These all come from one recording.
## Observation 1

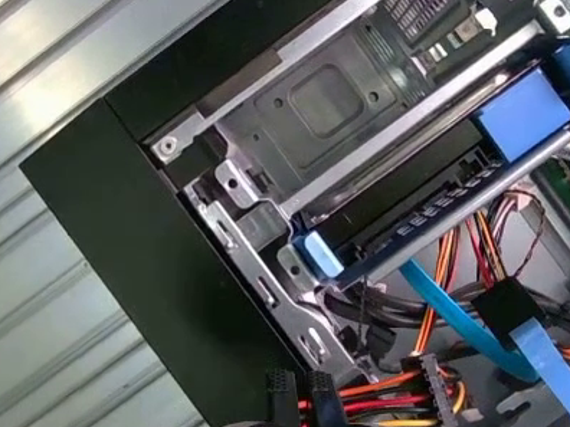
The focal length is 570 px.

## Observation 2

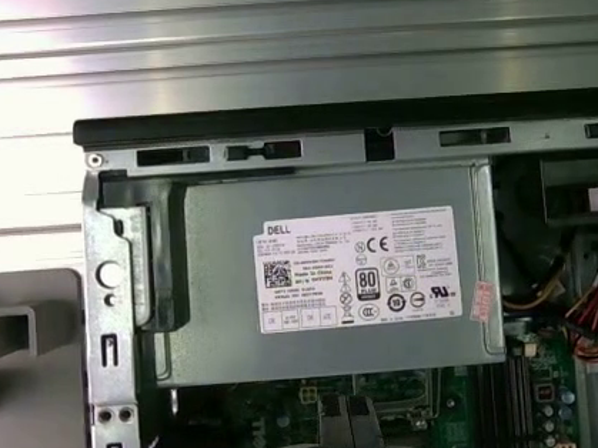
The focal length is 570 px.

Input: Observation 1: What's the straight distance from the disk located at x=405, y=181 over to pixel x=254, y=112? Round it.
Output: 17 centimetres
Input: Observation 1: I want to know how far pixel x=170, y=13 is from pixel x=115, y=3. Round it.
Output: 4 centimetres
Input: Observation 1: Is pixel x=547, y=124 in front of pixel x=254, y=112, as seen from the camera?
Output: Yes
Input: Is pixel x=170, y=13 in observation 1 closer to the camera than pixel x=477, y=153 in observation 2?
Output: No
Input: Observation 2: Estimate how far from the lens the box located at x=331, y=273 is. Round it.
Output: 22 centimetres
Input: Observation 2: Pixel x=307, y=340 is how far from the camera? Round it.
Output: 22 centimetres
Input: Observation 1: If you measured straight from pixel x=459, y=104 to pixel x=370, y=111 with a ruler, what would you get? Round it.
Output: 15 centimetres
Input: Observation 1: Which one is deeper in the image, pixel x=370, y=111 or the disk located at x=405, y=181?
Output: Pixel x=370, y=111
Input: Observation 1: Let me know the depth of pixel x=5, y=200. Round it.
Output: 36 centimetres
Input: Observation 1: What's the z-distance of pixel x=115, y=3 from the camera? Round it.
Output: 34 centimetres
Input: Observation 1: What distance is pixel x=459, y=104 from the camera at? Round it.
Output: 20 centimetres
